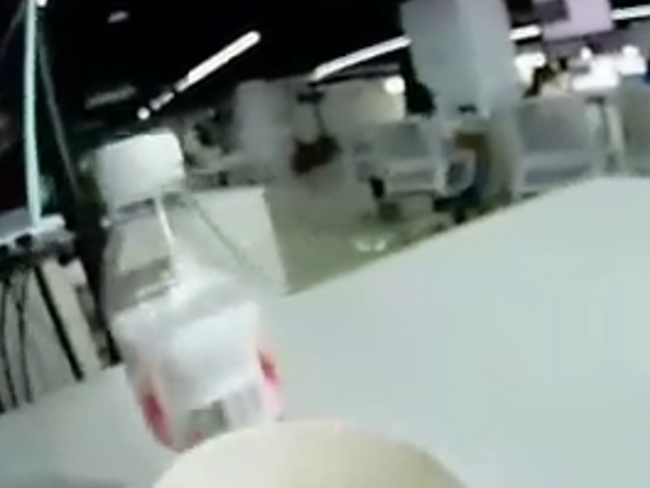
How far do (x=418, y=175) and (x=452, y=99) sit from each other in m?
2.21

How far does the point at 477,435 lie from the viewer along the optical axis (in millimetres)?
249

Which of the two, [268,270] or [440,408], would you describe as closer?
[440,408]

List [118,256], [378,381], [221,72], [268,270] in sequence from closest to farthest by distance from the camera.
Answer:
[118,256] < [378,381] < [268,270] < [221,72]

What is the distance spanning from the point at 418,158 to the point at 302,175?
2367 mm

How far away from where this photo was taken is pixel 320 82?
5.79 metres

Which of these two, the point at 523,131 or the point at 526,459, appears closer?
the point at 526,459

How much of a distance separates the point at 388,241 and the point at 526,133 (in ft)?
5.45

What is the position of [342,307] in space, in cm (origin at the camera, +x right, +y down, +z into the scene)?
(1.6, 5.9, 48.1)

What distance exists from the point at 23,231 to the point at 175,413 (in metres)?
0.33

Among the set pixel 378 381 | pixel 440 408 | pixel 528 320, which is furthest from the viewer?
pixel 528 320

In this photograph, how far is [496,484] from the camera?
20.8 centimetres

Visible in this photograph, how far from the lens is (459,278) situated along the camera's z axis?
492 mm

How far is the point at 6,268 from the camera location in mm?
415

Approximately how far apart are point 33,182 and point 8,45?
0.21 m

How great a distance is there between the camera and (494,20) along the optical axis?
5.25m

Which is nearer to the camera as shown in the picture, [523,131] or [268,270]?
[268,270]

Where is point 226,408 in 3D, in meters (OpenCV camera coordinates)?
(-0.035, 0.058, 0.176)

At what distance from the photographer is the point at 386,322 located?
0.43 meters

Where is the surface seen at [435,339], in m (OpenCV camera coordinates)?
(0.082, 0.069, 0.372)

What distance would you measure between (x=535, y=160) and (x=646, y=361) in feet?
8.33

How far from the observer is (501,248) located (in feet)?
1.82

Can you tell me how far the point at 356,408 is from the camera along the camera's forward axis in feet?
0.99
